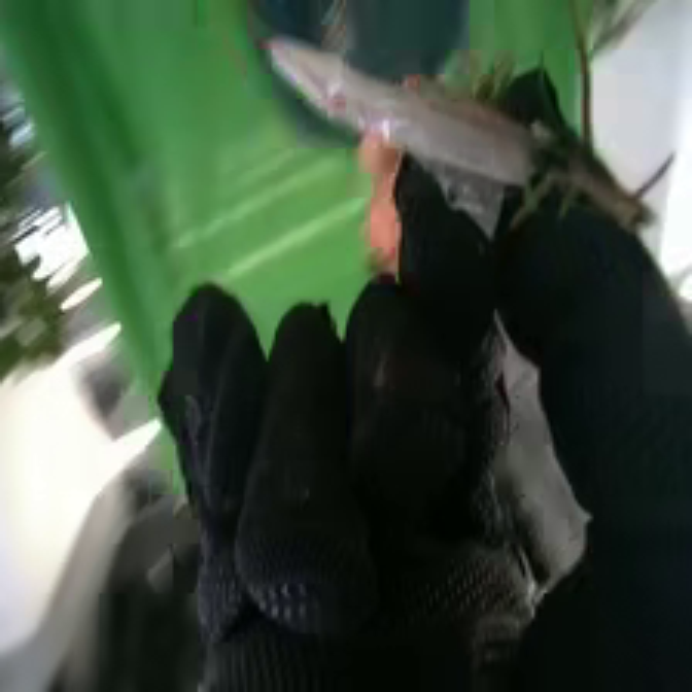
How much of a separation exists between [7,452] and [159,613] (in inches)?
42.54

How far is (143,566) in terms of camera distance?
105.28 inches

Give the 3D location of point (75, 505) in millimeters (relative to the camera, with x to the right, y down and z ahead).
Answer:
(-1945, 646, 2457)

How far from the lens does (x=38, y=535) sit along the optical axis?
217.9 centimetres

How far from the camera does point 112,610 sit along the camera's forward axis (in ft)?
8.195

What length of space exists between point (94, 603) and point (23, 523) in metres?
0.633

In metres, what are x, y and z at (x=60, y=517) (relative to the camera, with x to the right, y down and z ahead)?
(-1.950, 0.660, 2.333)

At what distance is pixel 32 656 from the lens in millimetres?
2081

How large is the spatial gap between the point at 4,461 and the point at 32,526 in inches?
11.18

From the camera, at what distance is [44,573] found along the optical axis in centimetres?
219.4

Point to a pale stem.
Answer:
(424,128)

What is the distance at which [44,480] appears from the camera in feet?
7.397

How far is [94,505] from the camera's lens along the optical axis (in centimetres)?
260.1

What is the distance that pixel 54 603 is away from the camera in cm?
222.5
